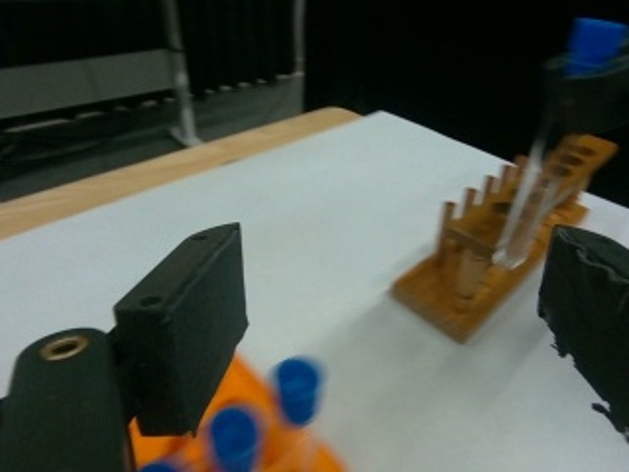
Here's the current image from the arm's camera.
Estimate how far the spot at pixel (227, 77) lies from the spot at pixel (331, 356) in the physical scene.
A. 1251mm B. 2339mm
B
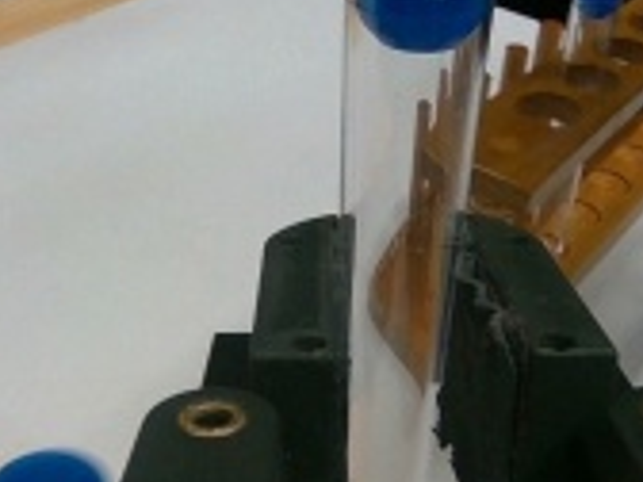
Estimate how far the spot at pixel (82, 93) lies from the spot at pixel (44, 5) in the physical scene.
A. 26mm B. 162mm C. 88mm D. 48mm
B
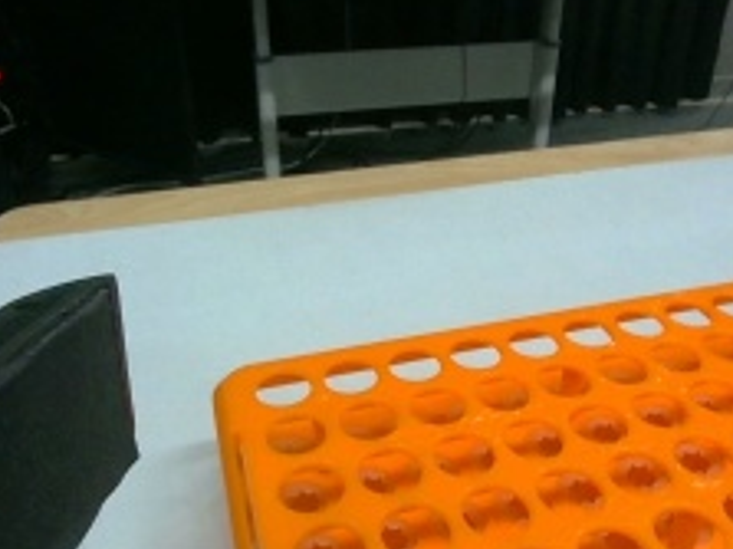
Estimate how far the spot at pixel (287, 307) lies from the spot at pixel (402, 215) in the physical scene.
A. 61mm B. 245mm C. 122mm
C
